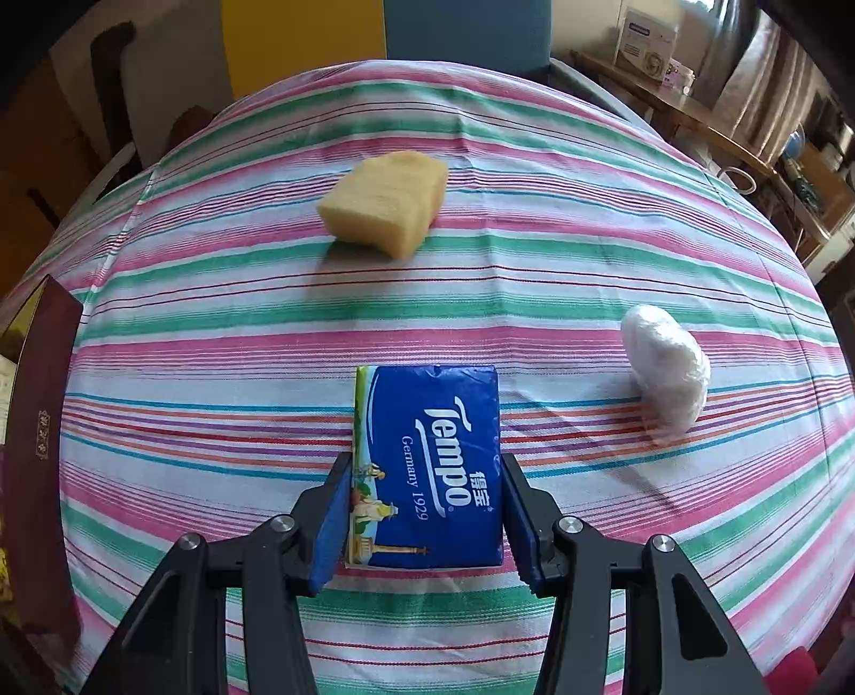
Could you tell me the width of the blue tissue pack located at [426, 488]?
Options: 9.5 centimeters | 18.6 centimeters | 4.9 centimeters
4.9 centimeters
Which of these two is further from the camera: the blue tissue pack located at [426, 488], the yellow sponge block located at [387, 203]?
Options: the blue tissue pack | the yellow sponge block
the yellow sponge block
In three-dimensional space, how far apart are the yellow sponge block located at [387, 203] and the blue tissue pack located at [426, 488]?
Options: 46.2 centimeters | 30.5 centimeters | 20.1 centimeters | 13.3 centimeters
13.3 centimeters
